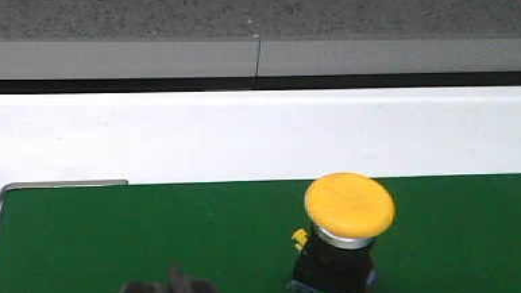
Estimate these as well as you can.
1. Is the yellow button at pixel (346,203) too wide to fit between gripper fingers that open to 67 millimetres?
No
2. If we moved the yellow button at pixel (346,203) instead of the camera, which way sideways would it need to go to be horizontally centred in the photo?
left
